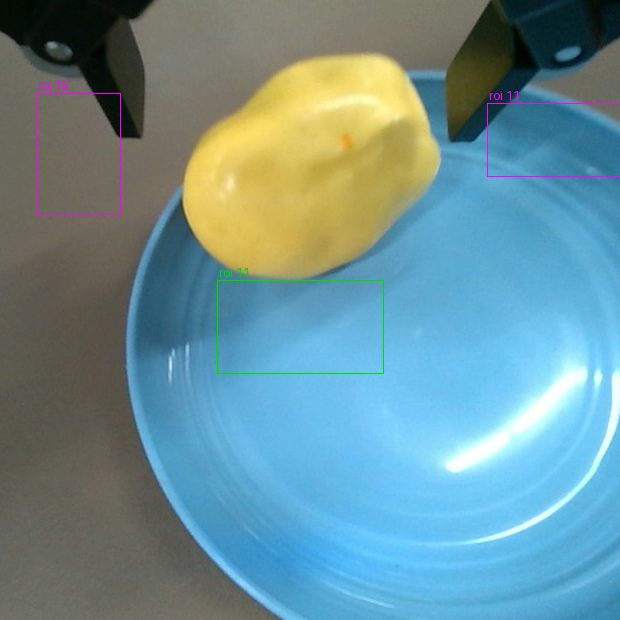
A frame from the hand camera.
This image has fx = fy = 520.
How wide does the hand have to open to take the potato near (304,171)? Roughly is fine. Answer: 9 cm.
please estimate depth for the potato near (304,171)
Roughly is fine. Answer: 16 cm.
